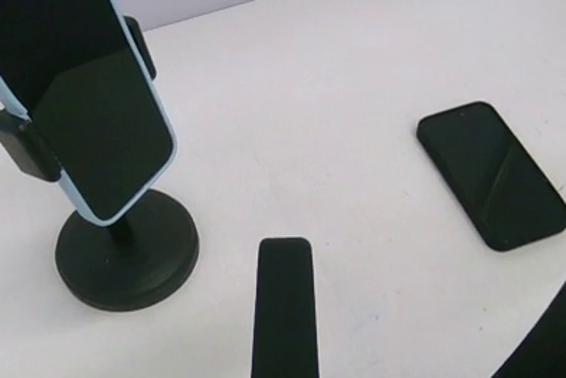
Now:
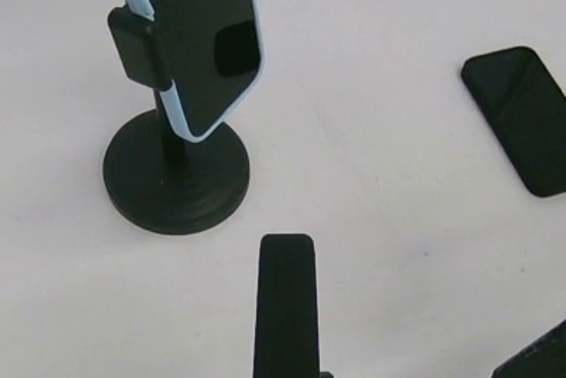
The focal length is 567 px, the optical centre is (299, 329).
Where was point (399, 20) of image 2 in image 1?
[355, 87]
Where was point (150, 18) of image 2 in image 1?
[24, 116]
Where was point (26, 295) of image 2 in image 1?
out of view
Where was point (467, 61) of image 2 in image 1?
[421, 120]
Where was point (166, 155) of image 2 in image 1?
[112, 234]
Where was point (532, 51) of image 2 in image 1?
[489, 106]
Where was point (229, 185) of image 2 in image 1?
[178, 256]
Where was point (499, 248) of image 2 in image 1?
[454, 308]
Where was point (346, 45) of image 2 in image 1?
[301, 115]
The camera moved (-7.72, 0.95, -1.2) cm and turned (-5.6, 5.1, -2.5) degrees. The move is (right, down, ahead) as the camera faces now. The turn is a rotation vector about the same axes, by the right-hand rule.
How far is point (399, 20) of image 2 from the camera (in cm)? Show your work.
In image 1: (355, 87)
Lens distortion: small
Without the rotation = (355, 87) rotated by (5.6, -5.1, 2.5) degrees = (318, 22)
Shift in x = 318 − 399 = -81 px
Pixels from centre = 318 − 299 = 19 px
Depth = (focal length × move right − pixels from centre × move ahead) ÷ shift = (567 × (-7.72) − 19 × (-1.2)) ÷ (-81) = (-4377.24 − (-22.8)) ÷ (-81) = -4354.44 ÷ (-81) = 53.8 cm
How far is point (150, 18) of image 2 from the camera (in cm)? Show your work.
In image 1: (24, 116)
Lens distortion: small
Without the rotation = (24, 116) rotated by (5.6, -5.1, 2.5) degrees = (-44, 23)
Shift in x = -44 − 150 = -194 px
Pixels from centre = -44 − 299 = -343 px
Depth = (focal length × move right − pixels from centre × move ahead) ÷ shift = (567 × (-7.72) − (-343) × (-1.2)) ÷ (-194) = (-4377.24 − 411.6) ÷ (-194) = -4788.84 ÷ (-194) = 24.7 cm
